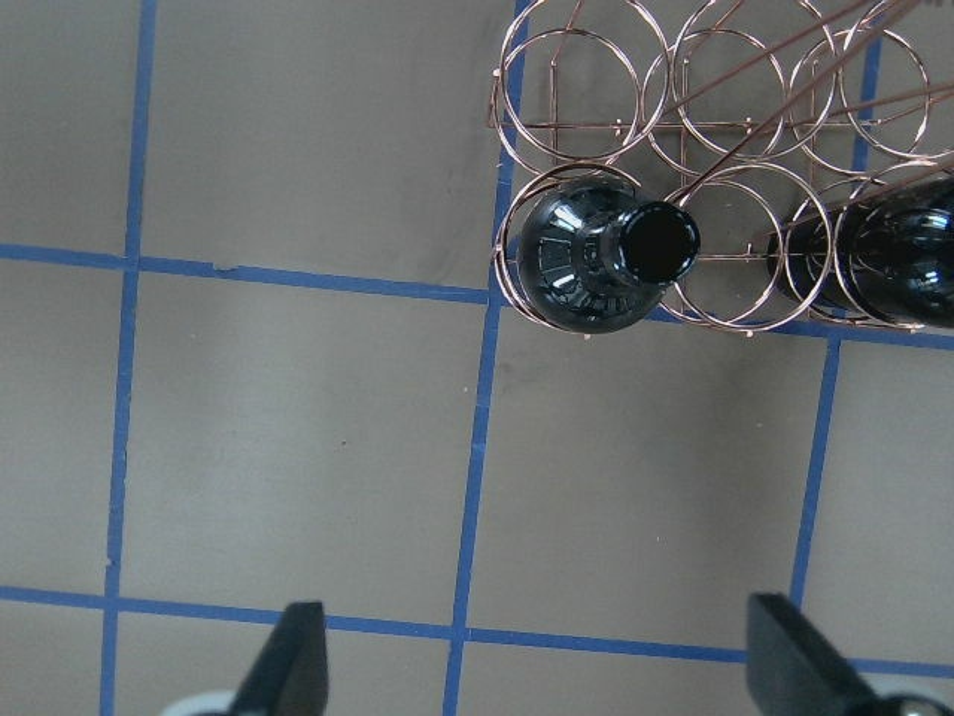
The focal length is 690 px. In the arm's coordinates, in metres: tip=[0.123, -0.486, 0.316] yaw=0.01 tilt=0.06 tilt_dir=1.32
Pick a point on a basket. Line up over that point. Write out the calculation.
Basket: pixel (596, 58)
Going straight down, the gripper lands at: (493, 424)
Offset right in the picture ≈ 0.072 m
Offset up in the picture ≈ 0.242 m
Picture right, in the arm's axes = (cos(yaw), sin(yaw)) = (cos(0.01), sin(0.01)) = (1.000, 0.010)
Picture up, in the arm's axes = (-sin(yaw), cos(yaw)) = (-0.010, 1.000)
Move = offset right × picture right + offset up × picture up = 0.072 × (1.000, 0.010) + 0.242 × (-0.010, 1.000) = (0.070, 0.243) m
Target = tip + move = (0.123, -0.486) + (0.070, 0.243) = (0.193, -0.243) m
Distance to move = √(0.070² + 0.243²) = 0.253 m
Lined up to begin with (within 0.02 m)? 0.253 ≥ 0.02, so no
